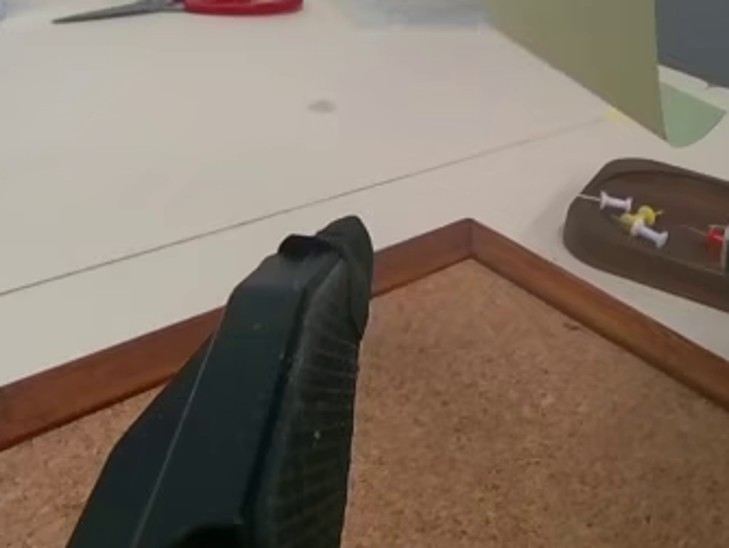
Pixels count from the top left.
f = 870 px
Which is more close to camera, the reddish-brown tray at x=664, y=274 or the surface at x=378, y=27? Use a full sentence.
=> Of the reddish-brown tray at x=664, y=274 and the surface at x=378, y=27, the shallower in depth is the reddish-brown tray at x=664, y=274.
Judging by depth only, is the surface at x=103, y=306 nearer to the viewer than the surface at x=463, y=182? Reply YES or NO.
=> YES
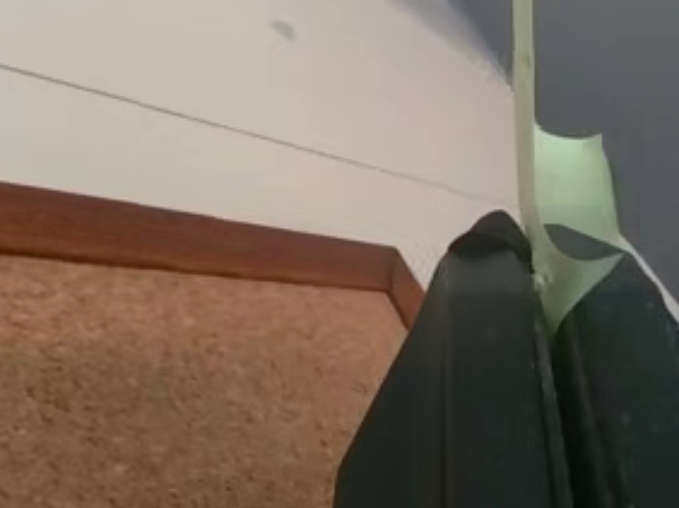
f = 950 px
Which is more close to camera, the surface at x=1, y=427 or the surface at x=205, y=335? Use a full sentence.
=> Of the surface at x=1, y=427 and the surface at x=205, y=335, the shallower in depth is the surface at x=1, y=427.
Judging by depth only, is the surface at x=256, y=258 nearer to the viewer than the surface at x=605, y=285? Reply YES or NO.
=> NO
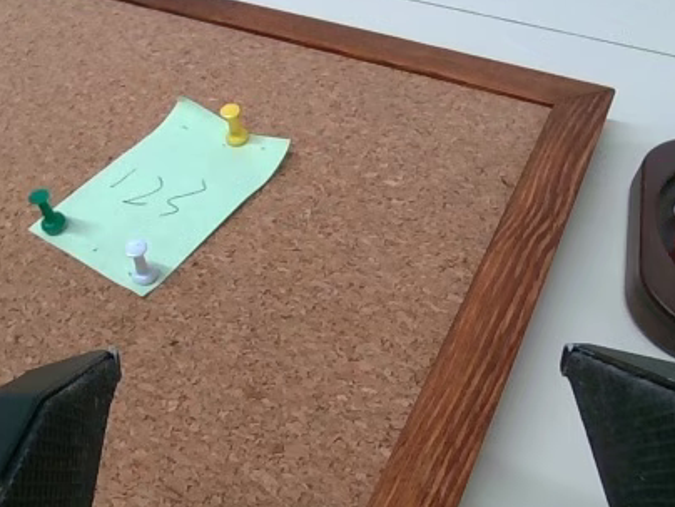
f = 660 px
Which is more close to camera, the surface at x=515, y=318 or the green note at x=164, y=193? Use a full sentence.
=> Of the surface at x=515, y=318 and the green note at x=164, y=193, the shallower in depth is the surface at x=515, y=318.
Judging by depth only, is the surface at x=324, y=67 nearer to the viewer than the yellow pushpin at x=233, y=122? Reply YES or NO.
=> NO
